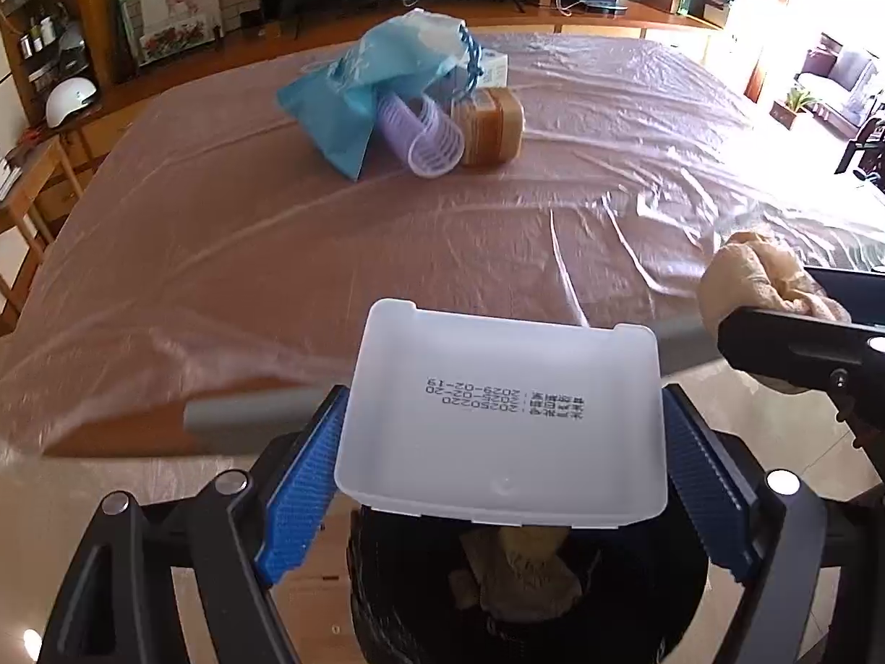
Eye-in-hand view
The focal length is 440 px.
- relative to the camera, is the white plastic tray at (505, 418) farther or closer than the black bin at (531, 628)?
- closer
- With respect to the white plastic tray at (505, 418), where is the purple ribbed roller in depth from the camera: closer or farther?
- farther
- So to get the white plastic tray at (505, 418) to the blue bag at (375, 87), are we moving it closer to the camera or farther from the camera?
- farther
- Quick one: in the image, is the blue bag at (375, 87) right of the black bin at (531, 628) or left of it?
- left
- For moving the white plastic tray at (505, 418) to the blue bag at (375, 87), state the direction in the image: up or down.
- up
